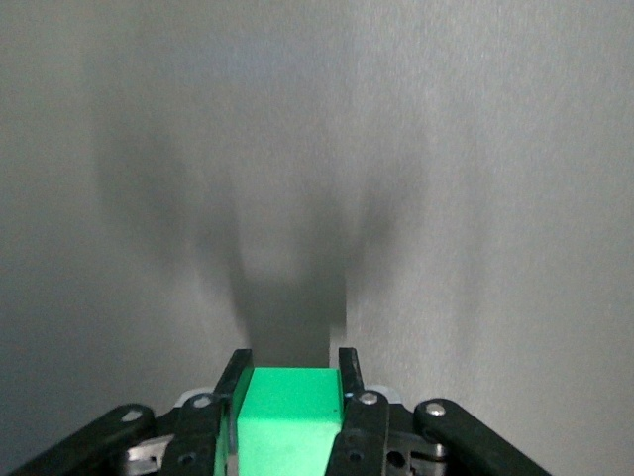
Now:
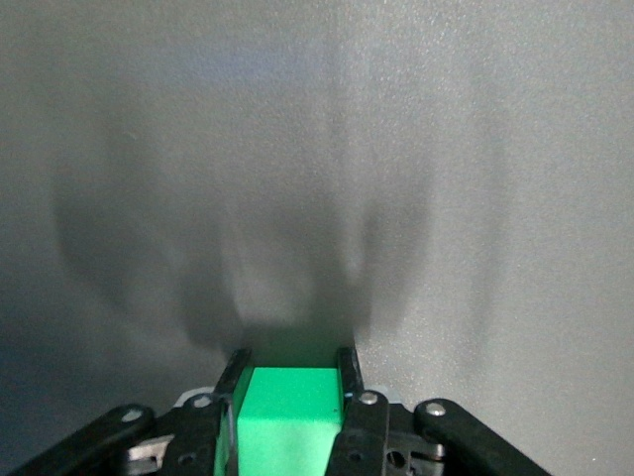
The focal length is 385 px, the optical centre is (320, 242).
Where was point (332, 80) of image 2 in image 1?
[289, 265]
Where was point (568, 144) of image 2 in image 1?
[478, 312]
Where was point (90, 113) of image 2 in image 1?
[110, 285]
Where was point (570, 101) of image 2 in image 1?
[477, 281]
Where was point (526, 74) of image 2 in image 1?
[441, 261]
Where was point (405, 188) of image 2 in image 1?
[350, 343]
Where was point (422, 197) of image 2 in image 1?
[364, 349]
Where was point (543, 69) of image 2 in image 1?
[454, 258]
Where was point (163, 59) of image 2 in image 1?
[163, 249]
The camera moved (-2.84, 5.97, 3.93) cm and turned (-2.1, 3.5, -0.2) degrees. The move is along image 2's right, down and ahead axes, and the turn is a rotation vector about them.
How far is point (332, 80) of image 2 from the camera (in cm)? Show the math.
Match in image 1: (289, 265)
Lens distortion: small
With the camera's turn undone = (289, 265) rotated by (2.1, -3.5, 0.2) degrees = (265, 251)
Shift in y = 251 − 80 = 171 px
Pixels from centre = 251 − 242 = 9 px
Depth = (focal length × move down − pixels from centre × move ahead) ÷ shift = (385 × 5.97 − 9 × 3.93) ÷ 171 = (2298.45 − 35.37) ÷ 171 = 2263.08 ÷ 171 = 13.2 cm
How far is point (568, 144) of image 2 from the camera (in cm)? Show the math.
Match in image 1: (478, 312)
Lens distortion: small
With the camera's turn undone = (478, 312) rotated by (2.1, -3.5, 0.2) degrees = (450, 297)
Shift in y = 297 − 144 = 153 px
Pixels from centre = 297 − 242 = 55 px
Depth = (focal length × move down − pixels from centre × move ahead) ÷ shift = (385 × 5.97 − 55 × 3.93) ÷ 153 = (2298.45 − 216.15) ÷ 153 = 2082.3 ÷ 153 = 13.6 cm
